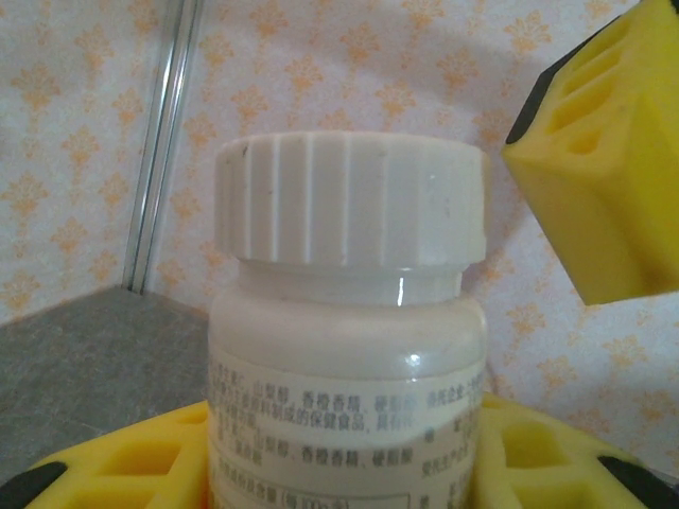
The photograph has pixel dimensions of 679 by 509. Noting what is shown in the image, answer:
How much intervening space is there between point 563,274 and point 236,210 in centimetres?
62.9

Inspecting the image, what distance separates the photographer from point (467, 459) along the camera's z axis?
2.54 inches

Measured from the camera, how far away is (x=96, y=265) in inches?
25.27

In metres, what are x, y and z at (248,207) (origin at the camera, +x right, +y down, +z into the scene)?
(-0.012, -0.007, 0.061)

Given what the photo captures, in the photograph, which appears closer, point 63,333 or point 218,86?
point 63,333

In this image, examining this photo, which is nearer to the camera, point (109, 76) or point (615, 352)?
point (109, 76)

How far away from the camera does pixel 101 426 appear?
0.40 metres

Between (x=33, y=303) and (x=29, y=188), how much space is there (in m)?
0.16

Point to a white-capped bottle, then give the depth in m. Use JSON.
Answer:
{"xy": [347, 350], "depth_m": 0.054}

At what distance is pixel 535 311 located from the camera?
60.8 cm

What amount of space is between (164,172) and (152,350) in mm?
292

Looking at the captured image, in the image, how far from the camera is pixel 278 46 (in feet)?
2.01

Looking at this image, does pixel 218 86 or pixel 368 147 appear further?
pixel 218 86

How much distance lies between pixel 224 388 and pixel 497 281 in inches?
23.83

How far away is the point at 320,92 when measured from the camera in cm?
61.3

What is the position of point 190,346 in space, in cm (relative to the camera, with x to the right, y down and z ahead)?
(-20.1, 12.7, 58.0)

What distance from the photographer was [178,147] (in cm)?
67.4

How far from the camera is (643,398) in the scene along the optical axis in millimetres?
599

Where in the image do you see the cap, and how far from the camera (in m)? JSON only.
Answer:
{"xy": [350, 196], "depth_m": 0.055}
